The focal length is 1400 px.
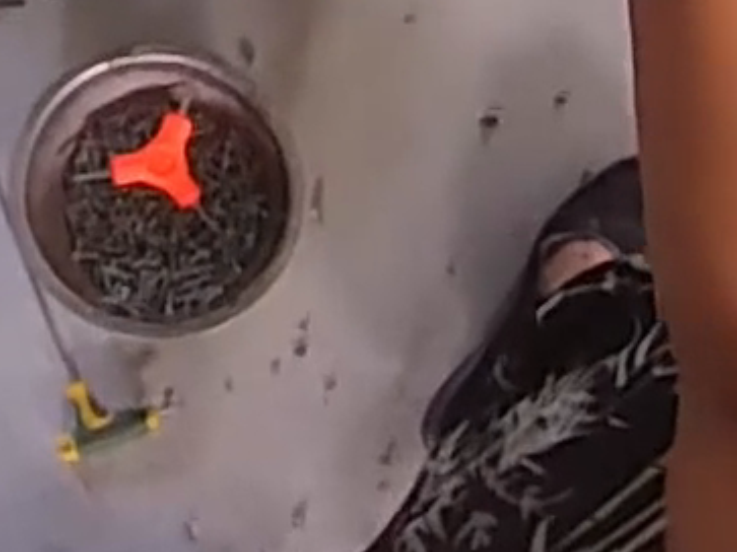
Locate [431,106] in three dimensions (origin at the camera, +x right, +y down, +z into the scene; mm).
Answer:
(44, -118, 993)

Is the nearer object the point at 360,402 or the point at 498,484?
the point at 498,484

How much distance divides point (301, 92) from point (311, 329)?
0.528 feet

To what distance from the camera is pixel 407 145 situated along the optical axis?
0.993 metres

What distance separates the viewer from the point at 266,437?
950 mm

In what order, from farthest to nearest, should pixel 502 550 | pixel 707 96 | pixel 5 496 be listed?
1. pixel 5 496
2. pixel 502 550
3. pixel 707 96

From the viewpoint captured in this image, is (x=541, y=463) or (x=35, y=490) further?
(x=35, y=490)

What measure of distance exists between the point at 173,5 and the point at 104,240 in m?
0.164

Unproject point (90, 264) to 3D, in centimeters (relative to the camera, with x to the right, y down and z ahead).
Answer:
(-18.4, -0.7, 92.6)

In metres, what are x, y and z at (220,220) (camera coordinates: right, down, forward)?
(-0.099, -0.037, 0.938)

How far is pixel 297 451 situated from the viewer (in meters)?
0.953

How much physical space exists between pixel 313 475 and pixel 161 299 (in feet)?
0.521

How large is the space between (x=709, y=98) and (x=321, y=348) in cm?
66.3

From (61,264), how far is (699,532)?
63.5cm

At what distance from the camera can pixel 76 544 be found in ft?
3.016

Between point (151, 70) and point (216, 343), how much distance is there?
0.615ft

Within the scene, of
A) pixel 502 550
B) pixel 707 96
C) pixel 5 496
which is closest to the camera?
pixel 707 96

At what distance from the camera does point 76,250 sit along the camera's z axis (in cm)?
92.5

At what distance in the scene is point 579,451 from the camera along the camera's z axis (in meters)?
0.454

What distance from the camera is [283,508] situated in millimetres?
949

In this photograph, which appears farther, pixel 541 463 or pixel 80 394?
pixel 80 394

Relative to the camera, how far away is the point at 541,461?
469 millimetres

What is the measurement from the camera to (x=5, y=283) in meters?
0.924
